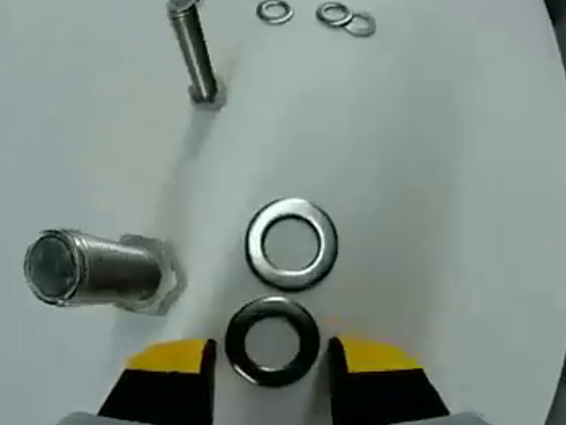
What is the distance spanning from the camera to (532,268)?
13.7cm

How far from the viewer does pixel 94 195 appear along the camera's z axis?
0.138 meters

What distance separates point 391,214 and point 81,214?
5.36 inches

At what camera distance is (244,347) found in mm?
127

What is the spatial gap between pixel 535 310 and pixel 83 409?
21.9 centimetres

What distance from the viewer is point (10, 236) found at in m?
0.131

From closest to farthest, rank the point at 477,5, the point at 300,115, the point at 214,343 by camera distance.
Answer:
the point at 214,343, the point at 300,115, the point at 477,5

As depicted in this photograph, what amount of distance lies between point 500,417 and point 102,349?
189 mm

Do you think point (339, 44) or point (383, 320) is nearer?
point (383, 320)

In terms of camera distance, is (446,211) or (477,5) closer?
(446,211)

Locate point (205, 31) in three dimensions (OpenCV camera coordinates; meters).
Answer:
(-0.040, -0.093, 0.157)

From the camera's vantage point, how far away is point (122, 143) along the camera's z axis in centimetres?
14.3

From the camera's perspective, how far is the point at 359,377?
0.082m

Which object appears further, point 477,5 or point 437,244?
point 477,5

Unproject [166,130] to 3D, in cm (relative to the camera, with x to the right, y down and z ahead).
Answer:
(-5.2, -3.6, 14.5)

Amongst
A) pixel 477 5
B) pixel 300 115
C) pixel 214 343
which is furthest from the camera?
pixel 477 5

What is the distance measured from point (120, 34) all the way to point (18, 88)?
0.072m

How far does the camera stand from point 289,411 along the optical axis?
4.83 inches

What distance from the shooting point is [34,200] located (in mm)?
136

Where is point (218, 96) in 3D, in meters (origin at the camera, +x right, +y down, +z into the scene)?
(-0.030, -0.053, 0.149)

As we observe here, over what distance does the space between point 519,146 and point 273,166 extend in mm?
132

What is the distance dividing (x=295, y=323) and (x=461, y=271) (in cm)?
7.6

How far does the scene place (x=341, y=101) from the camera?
150mm
